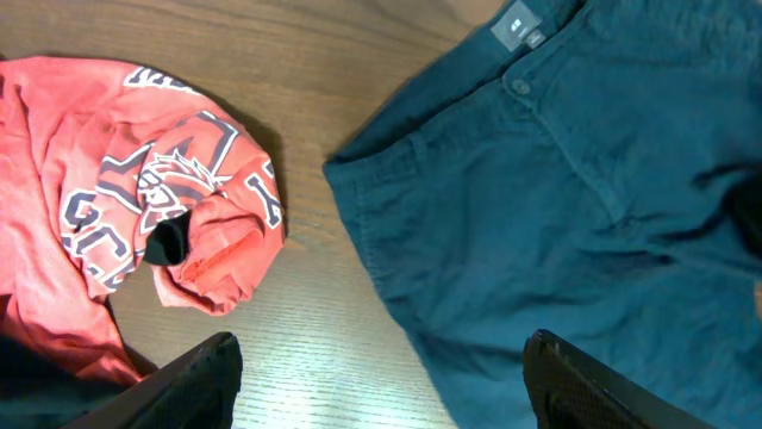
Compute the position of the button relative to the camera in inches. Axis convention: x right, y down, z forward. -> (5.0, -4.8, 14.2)
